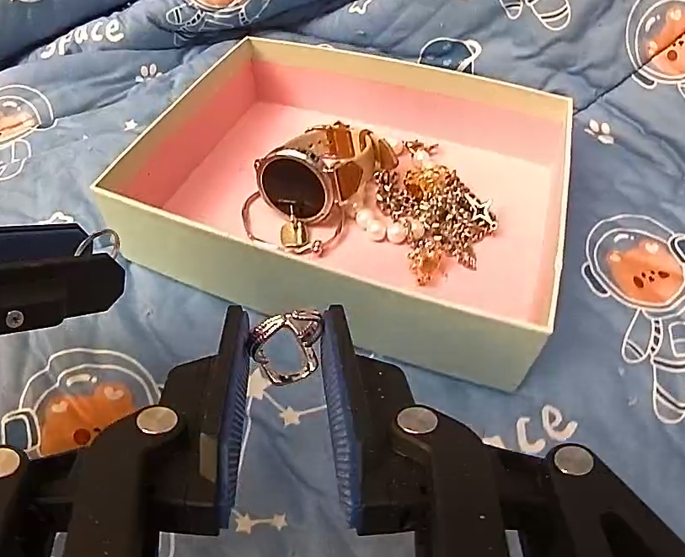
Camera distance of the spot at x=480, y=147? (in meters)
0.293 metres.
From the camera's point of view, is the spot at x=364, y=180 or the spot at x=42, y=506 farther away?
The spot at x=364, y=180.
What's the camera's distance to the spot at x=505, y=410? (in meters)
0.199 metres.
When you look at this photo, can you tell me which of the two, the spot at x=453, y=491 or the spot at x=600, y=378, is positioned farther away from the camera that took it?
The spot at x=600, y=378.
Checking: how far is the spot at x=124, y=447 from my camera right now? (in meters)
0.075 metres.
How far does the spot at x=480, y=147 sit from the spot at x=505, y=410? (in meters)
0.161 metres.
